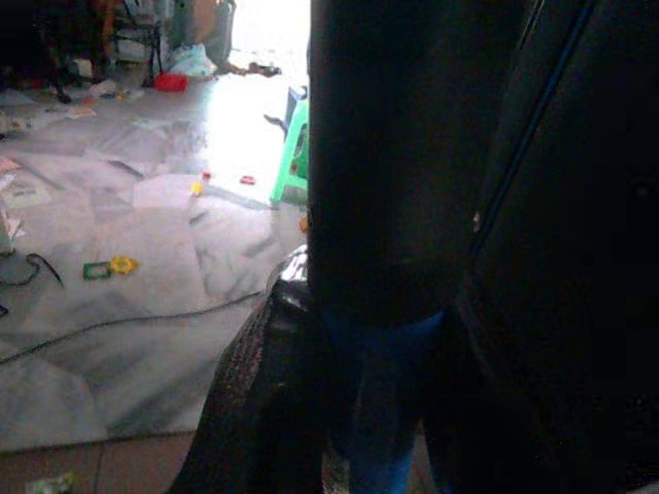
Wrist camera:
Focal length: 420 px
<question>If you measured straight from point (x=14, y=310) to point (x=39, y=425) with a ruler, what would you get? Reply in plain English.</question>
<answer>344 mm</answer>
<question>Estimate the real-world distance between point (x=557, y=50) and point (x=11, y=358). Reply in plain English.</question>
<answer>Estimated: 1208 mm.</answer>
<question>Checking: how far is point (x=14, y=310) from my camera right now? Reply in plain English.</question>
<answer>Maybe 1023 mm.</answer>
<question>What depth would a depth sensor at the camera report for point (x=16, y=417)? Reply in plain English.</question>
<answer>The depth is 830 mm.</answer>
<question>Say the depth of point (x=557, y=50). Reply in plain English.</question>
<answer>Its depth is about 605 mm.</answer>
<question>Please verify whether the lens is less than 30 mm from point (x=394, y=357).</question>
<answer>no</answer>
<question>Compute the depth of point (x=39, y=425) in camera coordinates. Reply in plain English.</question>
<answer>I'd estimate 824 mm.</answer>
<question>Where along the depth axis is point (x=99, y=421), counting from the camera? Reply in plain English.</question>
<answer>I'd say 849 mm.</answer>
